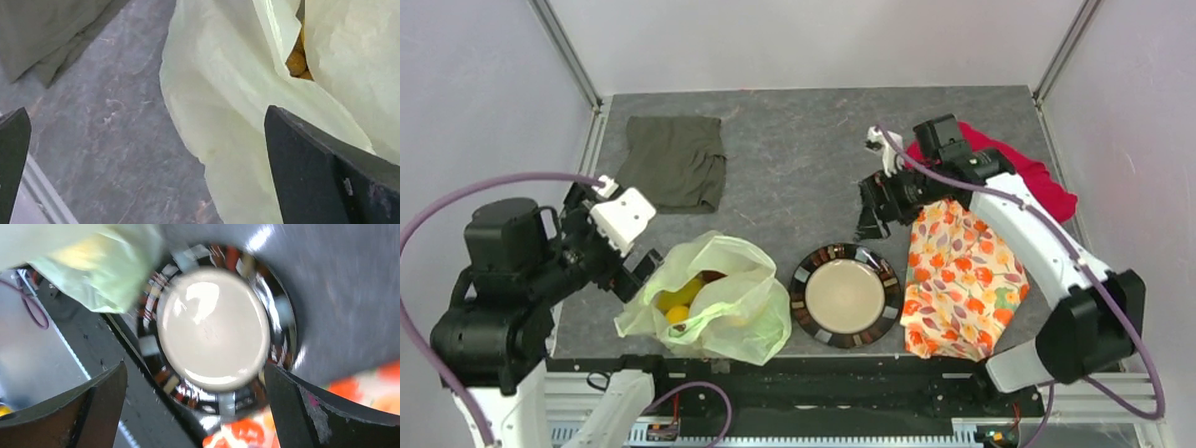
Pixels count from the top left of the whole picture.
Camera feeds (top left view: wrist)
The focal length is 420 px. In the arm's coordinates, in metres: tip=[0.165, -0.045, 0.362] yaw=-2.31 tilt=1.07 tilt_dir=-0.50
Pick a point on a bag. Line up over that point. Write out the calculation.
Bag: pixel (355, 41)
Where the gripper would land: (276, 120)
Error right in the picture ≈ 0.079 m
Error up in the picture ≈ 0.050 m
Picture right, in the arm's axes = (cos(yaw), sin(yaw)) = (cos(-2.31), sin(-2.31)) = (-0.674, -0.739)
Picture up, in the arm's axes = (-sin(yaw), cos(yaw)) = (0.739, -0.674)
Move = error right × picture right + error up × picture up = 0.079 × (-0.674, -0.739) + 0.050 × (0.739, -0.674) = (-0.016, -0.092) m
Target = tip + move = (0.165, -0.045) + (-0.016, -0.092) = (0.149, -0.137) m
Length of the move = √((-0.016)² + (-0.092)²) = 0.093 m
Lined up to begin with (within 0.02 m)? 0.093 ≥ 0.02, so no
